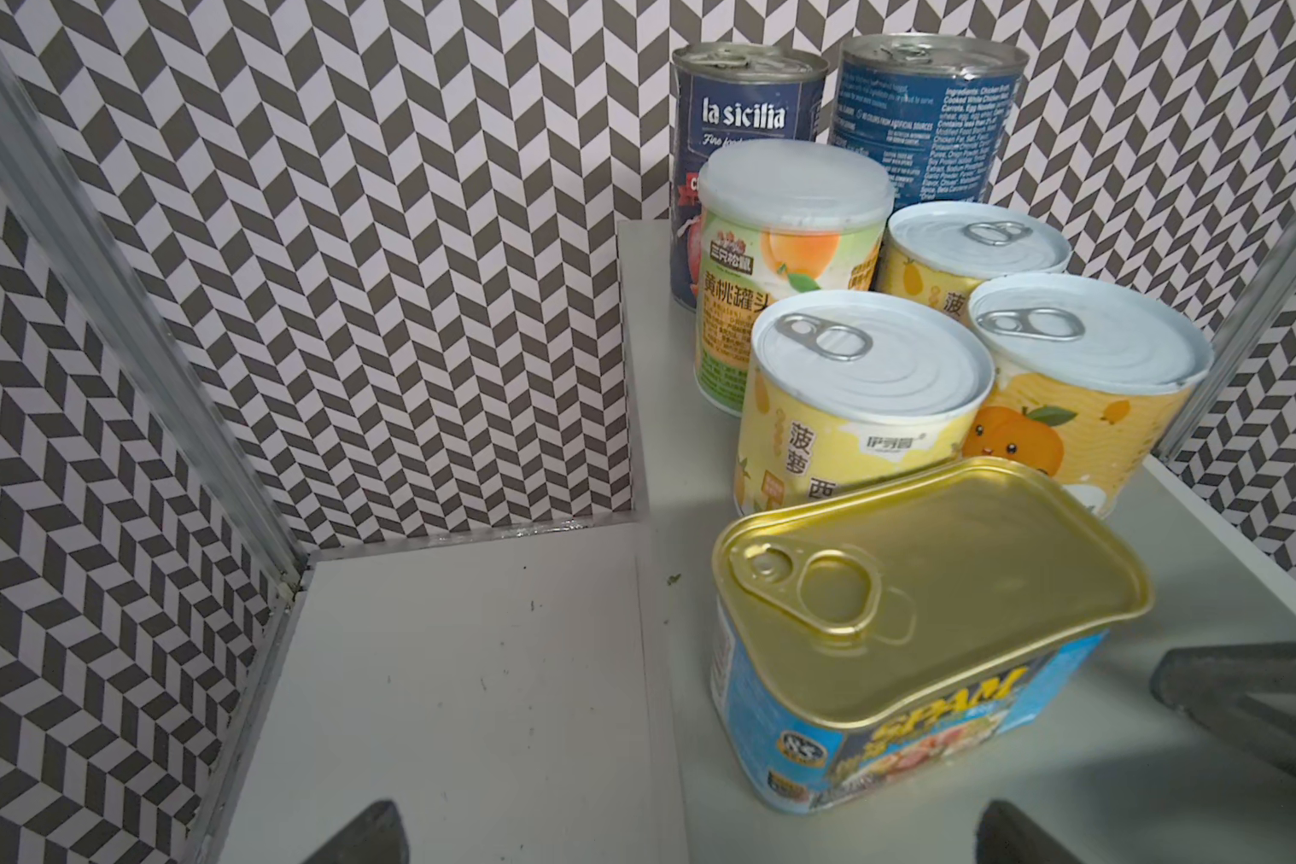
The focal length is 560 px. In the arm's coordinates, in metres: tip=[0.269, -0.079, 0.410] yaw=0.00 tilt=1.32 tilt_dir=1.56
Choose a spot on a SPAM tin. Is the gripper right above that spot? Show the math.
SPAM tin: pixel (886, 656)
Where the gripper would land: below the image
Gap right in the image ≈ 0.045 m
Gap up in the image ≈ 0.035 m
Image right, in the arm's axes = (cos(yaw), sin(yaw)) = (cos(0.00), sin(0.00)) = (1.000, 0.000)
Image up, in the arm's axes = (-sin(yaw), cos(yaw)) = (0.000, 1.000)
Move = gap right × image right + gap up × image up = 0.045 × (1.000, 0.000) + 0.035 × (0.000, 1.000) = (0.045, 0.035) m
New position = tip + move = (0.269, -0.079) + (0.045, 0.035) = (0.314, -0.044) m
Distance to move = √(0.045² + 0.035²) = 0.057 m
Lined up (within 0.02 m)? 0.057 ≥ 0.02, so no
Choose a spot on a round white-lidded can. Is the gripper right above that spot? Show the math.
Round white-lidded can: pixel (869, 378)
Where the gripper would land: below the image
Gap right in the image ≈ 0.059 m
Gap up in the image ≈ 0.117 m
Image right, in the arm's axes = (cos(yaw), sin(yaw)) = (cos(0.00), sin(0.00)) = (1.000, 0.000)
Image up, in the arm's axes = (-sin(yaw), cos(yaw)) = (0.000, 1.000)
Move = gap right × image right + gap up × image up = 0.059 × (1.000, 0.000) + 0.117 × (0.000, 1.000) = (0.059, 0.117) m
New position = tip + move = (0.269, -0.079) + (0.059, 0.117) = (0.328, 0.038) m
Distance to move = √(0.059² + 0.117²) = 0.131 m
Lined up (within 0.02 m)? 0.131 ≥ 0.02, so no
